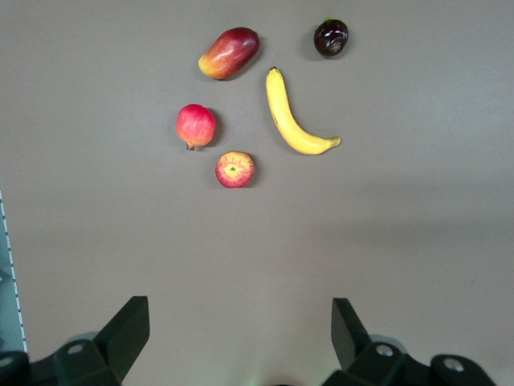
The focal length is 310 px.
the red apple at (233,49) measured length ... 11.1 centimetres
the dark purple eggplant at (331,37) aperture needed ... 5.8 centimetres
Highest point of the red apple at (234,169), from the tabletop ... 6.7 centimetres
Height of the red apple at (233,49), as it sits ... 5.3 centimetres
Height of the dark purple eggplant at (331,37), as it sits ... 5.2 centimetres
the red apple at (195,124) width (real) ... 7.4 centimetres
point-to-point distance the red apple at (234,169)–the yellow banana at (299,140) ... 13.4 centimetres
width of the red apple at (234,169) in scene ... 7.2 centimetres
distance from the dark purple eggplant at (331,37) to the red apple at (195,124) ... 28.4 centimetres
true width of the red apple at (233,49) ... 6.7 centimetres
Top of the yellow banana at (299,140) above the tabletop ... 4.1 centimetres
